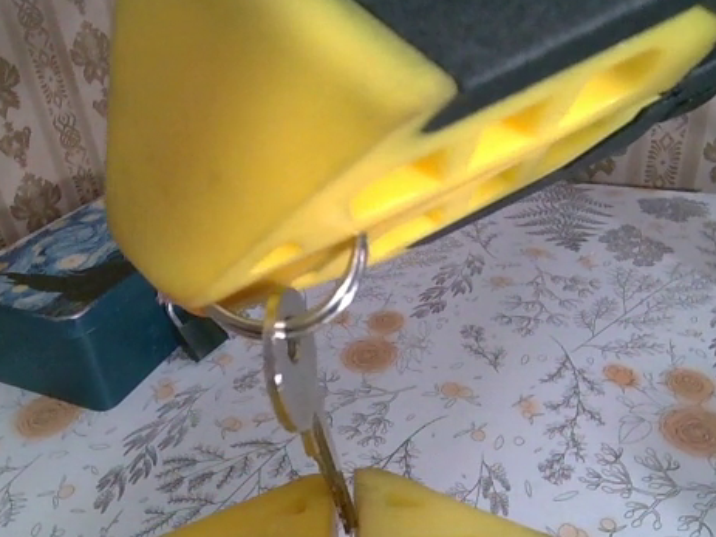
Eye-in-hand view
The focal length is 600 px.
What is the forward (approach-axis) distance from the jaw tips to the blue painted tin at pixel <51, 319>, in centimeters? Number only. 24.5
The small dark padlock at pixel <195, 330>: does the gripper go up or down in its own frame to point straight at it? down
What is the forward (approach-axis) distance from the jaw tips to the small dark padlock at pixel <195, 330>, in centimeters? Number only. 30.1
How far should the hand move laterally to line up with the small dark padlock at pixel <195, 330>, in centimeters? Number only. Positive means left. 10.2
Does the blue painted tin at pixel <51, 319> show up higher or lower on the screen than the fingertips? higher
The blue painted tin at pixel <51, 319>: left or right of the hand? left
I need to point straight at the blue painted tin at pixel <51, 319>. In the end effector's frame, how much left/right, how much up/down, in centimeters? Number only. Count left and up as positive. 17.3, -10.7
